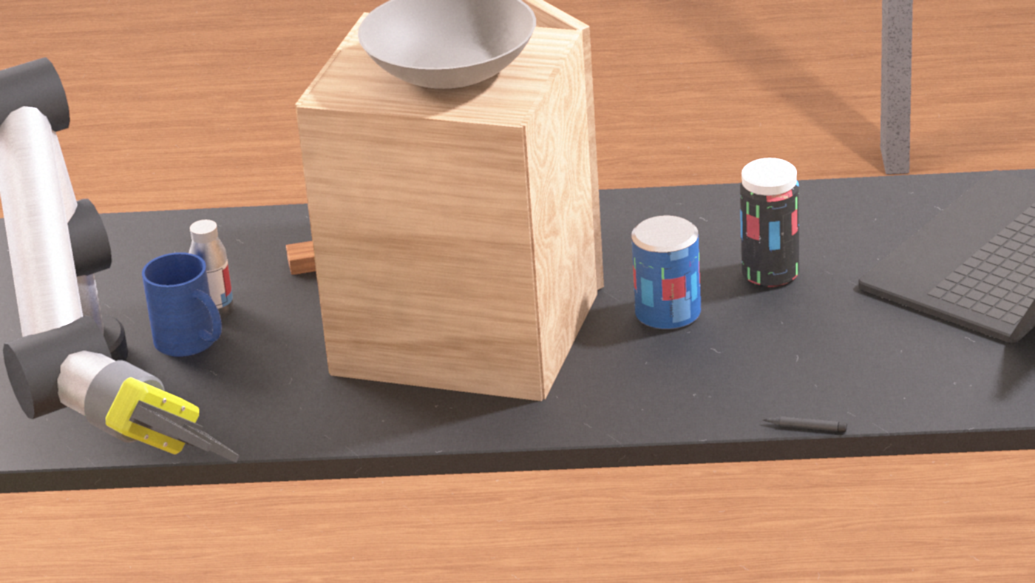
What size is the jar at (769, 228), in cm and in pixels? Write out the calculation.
True size ≈ 14.7 cm
Endpoints: (769, 158), (769, 286)
Size in pixels = 286 - 158 = 128 px
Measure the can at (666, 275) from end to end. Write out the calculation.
True size ≈ 12.6 cm
Endpoints: (664, 216), (668, 329)
Size in pixels = √((668 - 664)² + (329 - 216)²) = 113 px
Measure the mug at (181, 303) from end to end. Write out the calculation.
True size ≈ 11.7 cm
Endpoints: (173, 253), (191, 355)
Size in pixels = √((191 - 173)² + (355 - 253)²) = 104 px
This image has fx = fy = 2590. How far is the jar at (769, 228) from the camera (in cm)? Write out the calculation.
Depth = focal length · true size / size in pixels = 2590 · 14.7 / 128 = 297.4 cm
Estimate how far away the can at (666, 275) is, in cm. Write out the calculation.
Depth = focal length · true size / size in pixels = 2590 · 12.6 / 113 = 288.8 cm
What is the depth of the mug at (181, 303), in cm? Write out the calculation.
Depth = focal length · true size / size in pixels = 2590 · 11.7 / 104 = 291.4 cm
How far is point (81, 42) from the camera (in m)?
5.68
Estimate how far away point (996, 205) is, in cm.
306.2
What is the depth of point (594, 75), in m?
5.40
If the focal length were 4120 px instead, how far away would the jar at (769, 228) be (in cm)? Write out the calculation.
Depth = focal length · true size / size in pixels = 4120 · 14.7 / 128 = 473.2 cm
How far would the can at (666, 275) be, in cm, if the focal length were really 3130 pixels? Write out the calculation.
Depth = focal length · true size / size in pixels = 3130 · 12.6 / 113 = 349.0 cm
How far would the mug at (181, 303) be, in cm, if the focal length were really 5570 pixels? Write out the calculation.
Depth = focal length · true size / size in pixels = 5570 · 11.7 / 104 = 626.6 cm
